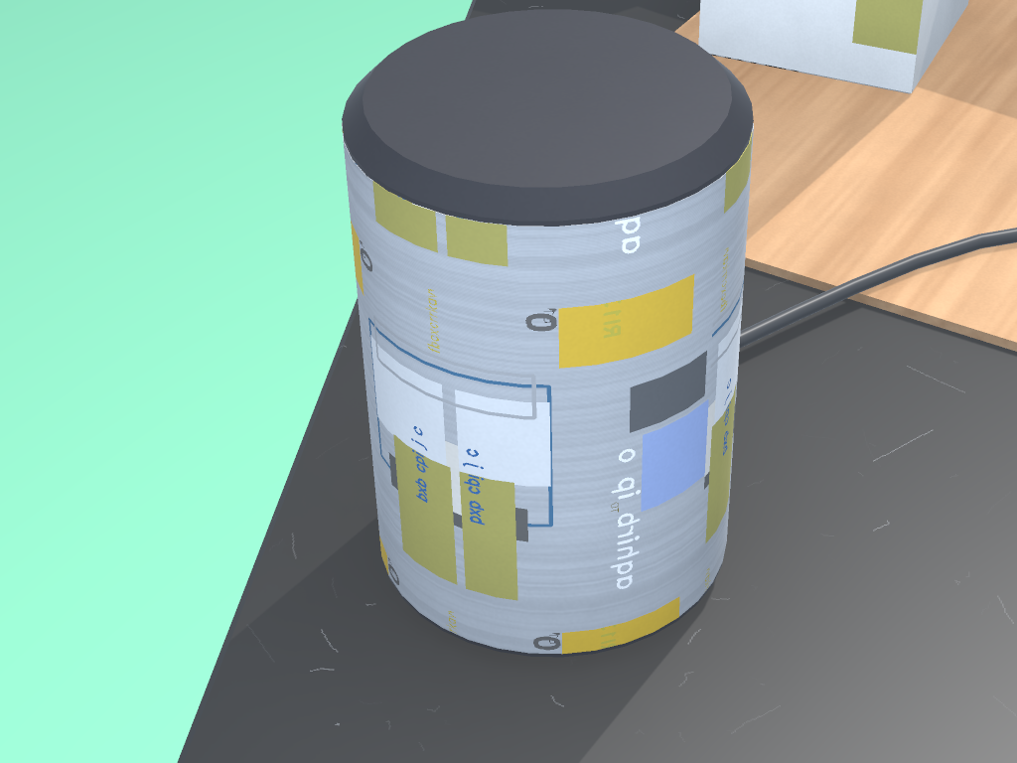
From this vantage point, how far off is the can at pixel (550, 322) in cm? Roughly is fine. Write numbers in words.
Thirty-one centimetres.

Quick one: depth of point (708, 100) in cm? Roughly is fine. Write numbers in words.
Thirty-two centimetres.

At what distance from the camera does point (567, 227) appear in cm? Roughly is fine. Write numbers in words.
Thirty centimetres.

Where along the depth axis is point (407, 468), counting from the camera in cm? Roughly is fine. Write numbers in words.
Thirty-five centimetres.

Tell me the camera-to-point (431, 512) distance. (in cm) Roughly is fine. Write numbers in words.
Thirty-five centimetres.

